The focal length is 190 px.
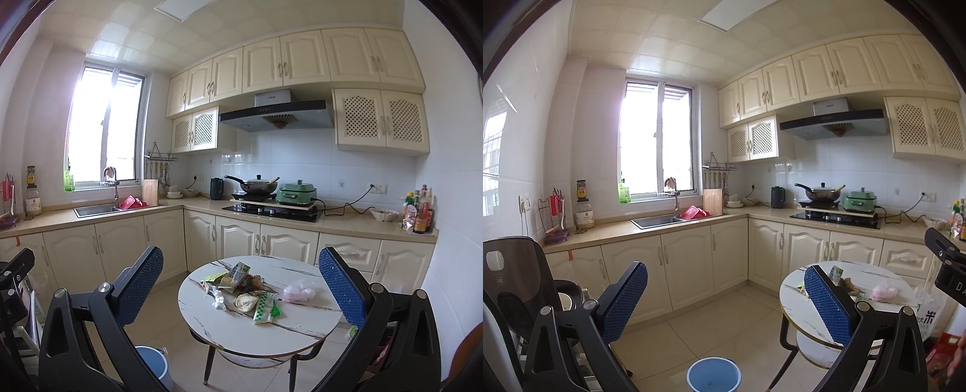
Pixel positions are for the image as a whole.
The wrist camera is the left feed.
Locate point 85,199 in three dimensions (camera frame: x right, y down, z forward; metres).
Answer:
(-1.459, 0.044, 1.313)

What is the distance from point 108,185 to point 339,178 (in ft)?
7.172

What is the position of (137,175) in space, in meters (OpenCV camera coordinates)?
(-1.171, -0.219, 1.916)

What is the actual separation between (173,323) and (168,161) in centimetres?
177.3

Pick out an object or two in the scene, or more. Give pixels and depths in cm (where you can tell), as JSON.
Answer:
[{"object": "round marble-look table", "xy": [302, 319], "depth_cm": 41.0}, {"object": "blue bin", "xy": [154, 367]}, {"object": "green wrapper", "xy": [264, 308], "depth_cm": 45.8}, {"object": "sink", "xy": [96, 210], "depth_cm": 126.7}, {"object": "beige counter", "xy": [193, 208], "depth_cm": 161.8}, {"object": "pink plastic bag", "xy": [299, 291], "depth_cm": 50.3}]

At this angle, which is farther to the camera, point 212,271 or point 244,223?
point 244,223

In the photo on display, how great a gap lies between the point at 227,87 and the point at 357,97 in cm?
109.3

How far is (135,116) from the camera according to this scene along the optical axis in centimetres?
181.6

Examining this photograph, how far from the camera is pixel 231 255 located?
1.448 metres

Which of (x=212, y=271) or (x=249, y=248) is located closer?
(x=212, y=271)

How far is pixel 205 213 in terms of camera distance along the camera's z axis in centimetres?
155.7

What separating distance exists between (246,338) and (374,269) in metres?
0.950

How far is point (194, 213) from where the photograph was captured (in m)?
1.637

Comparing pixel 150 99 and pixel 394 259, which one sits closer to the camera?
pixel 394 259

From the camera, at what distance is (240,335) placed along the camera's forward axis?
1.204ft

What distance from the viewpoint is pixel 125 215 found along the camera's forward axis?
1.207 meters

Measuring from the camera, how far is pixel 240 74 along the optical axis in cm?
139.7

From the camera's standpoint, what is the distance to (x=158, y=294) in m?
1.427
